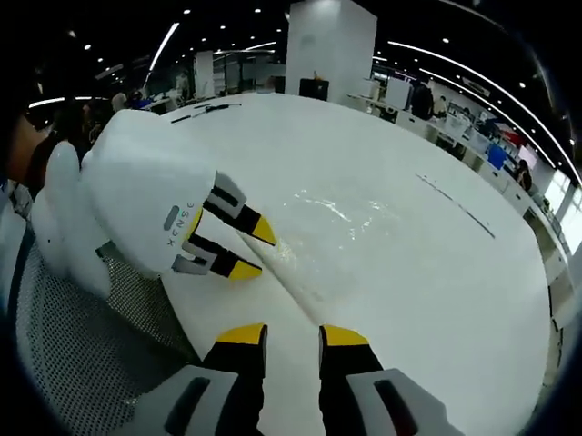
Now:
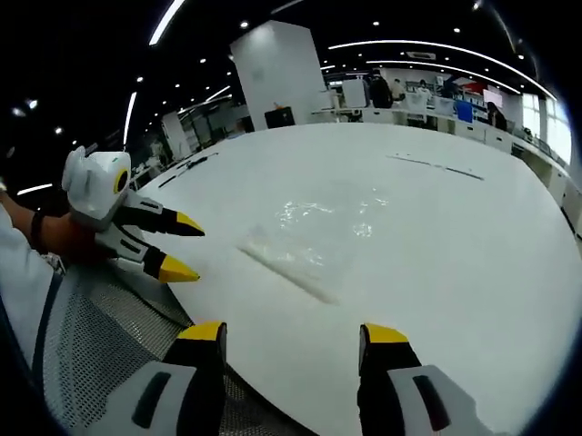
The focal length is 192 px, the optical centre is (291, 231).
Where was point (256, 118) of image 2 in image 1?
[291, 81]
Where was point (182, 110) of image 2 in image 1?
[219, 51]
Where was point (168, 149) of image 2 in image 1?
[193, 85]
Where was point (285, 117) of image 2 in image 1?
[319, 89]
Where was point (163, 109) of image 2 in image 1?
[200, 46]
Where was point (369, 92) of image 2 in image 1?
[412, 97]
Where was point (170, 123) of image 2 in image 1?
[203, 60]
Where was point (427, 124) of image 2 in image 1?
[454, 150]
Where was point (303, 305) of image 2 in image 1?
[288, 315]
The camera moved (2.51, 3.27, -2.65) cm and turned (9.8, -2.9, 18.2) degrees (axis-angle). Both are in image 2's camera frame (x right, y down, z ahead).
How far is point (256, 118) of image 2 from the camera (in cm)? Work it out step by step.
In image 1: (291, 81)
Lens distortion: too large to triangulate
Estimated depth ≈ 235.2 cm
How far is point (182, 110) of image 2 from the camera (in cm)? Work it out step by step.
In image 1: (219, 51)
Lens distortion: too large to triangulate
Estimated depth ≈ 369.3 cm
